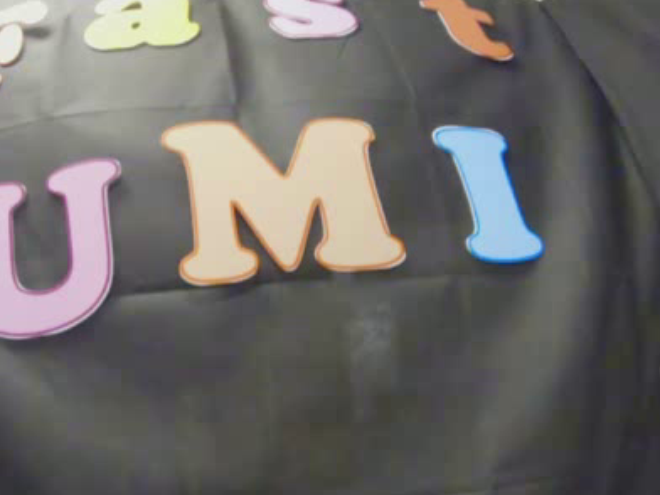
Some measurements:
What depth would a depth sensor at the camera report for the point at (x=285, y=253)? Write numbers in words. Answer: seventy-nine centimetres
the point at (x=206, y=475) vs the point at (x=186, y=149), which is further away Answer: the point at (x=186, y=149)
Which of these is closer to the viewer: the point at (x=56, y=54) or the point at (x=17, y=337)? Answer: the point at (x=17, y=337)
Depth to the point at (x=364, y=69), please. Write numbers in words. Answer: one hundred centimetres
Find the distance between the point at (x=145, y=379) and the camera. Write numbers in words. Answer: seventy-one centimetres
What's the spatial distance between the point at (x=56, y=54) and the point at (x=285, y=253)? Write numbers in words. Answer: sixty-eight centimetres
